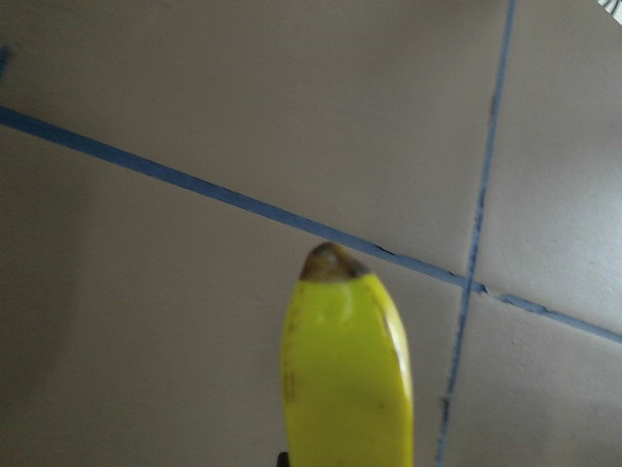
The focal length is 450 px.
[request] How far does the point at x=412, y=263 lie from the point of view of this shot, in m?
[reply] 0.40
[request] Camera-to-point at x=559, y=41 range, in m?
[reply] 0.52
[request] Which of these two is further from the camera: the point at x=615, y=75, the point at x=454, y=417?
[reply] point at x=615, y=75
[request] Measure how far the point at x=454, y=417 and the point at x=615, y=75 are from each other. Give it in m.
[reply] 0.48
